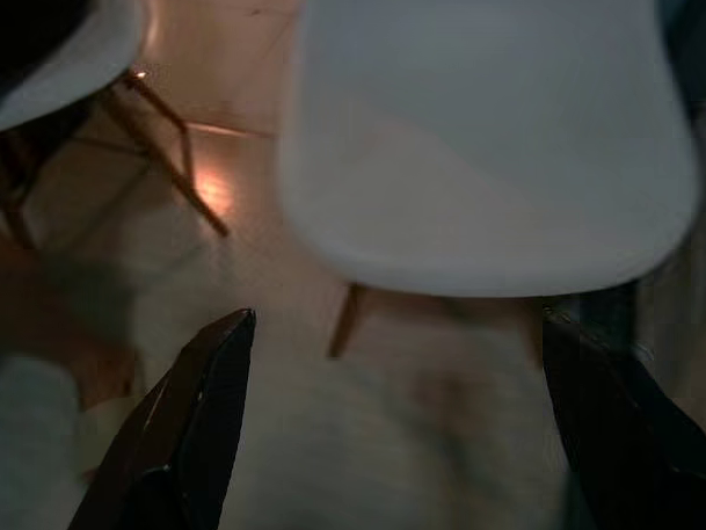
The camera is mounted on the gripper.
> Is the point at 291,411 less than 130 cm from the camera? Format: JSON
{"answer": true}
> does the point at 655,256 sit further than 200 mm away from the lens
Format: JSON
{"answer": true}
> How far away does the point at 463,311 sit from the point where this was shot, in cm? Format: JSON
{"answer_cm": 87.4}
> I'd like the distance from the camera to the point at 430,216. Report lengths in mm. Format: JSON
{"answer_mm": 493}
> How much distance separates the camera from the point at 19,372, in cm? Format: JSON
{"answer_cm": 88.0}
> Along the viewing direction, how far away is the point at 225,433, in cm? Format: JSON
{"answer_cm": 8.5}
